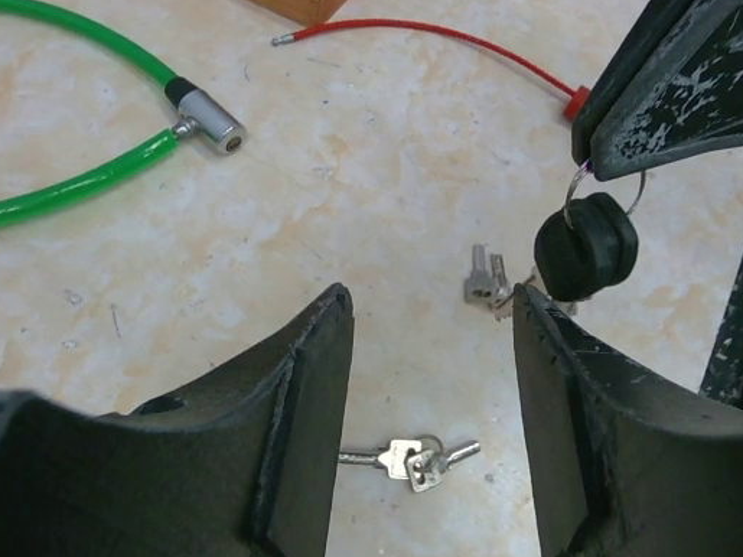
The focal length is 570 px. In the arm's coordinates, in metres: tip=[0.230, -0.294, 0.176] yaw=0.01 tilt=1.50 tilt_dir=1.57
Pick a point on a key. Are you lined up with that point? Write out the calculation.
Key: pixel (478, 284)
Where the gripper would land, going straight down: (373, 452)
Error right in the image ≈ 0.055 m
Error up in the image ≈ 0.098 m
Image right, in the arm's axes = (cos(yaw), sin(yaw)) = (cos(0.01), sin(0.01)) = (1.000, 0.010)
Image up, in the arm's axes = (-sin(yaw), cos(yaw)) = (-0.010, 1.000)
Move = error right * image right + error up * image up = 0.055 * (1.000, 0.010) + 0.098 * (-0.010, 1.000) = (0.054, 0.099) m
Target = tip + move = (0.230, -0.294) + (0.054, 0.099) = (0.284, -0.195) m
Length of the move = sqrt(0.054^2 + 0.099^2) = 0.113 m
Lined up (within 0.02 m)? 0.113 >= 0.02, so no
